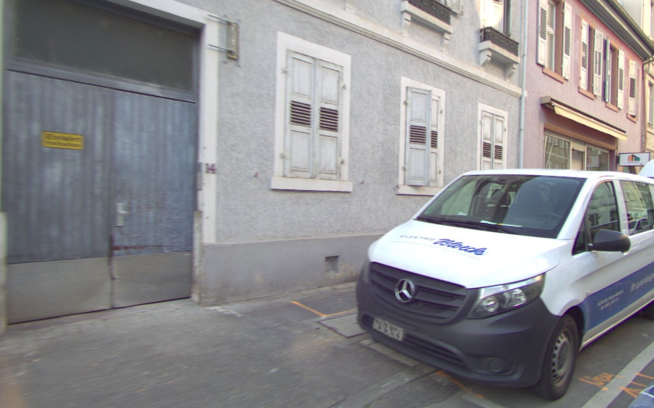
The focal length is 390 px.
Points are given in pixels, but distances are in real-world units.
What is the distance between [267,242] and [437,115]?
4415mm

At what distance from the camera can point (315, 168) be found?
5.90 metres

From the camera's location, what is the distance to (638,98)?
51.9ft

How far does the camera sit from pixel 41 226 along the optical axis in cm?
408

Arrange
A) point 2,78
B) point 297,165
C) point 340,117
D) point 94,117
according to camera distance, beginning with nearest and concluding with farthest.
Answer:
point 2,78, point 94,117, point 297,165, point 340,117

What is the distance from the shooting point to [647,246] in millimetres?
4113

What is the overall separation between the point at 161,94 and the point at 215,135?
2.50 ft

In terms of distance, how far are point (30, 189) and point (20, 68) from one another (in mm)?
1141

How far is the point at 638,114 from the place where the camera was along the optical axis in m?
16.2

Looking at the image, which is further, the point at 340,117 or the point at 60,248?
the point at 340,117

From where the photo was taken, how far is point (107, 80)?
4405 millimetres

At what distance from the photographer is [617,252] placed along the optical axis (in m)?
3.53

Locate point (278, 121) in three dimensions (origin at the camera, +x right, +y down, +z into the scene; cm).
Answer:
(-68, -112, 553)

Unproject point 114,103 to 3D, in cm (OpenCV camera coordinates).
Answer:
(-237, -108, 442)

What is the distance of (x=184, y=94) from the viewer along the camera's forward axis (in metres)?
4.93

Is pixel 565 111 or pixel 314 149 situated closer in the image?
pixel 314 149

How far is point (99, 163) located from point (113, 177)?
0.19 meters

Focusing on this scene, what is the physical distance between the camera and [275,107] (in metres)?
5.45

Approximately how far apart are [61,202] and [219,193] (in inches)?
64.6

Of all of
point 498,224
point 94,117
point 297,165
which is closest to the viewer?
point 498,224

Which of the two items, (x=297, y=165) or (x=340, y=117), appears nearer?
(x=297, y=165)

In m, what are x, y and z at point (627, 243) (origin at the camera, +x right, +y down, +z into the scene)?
(2.58, 0.33, 3.26)

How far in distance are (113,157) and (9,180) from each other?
924 millimetres
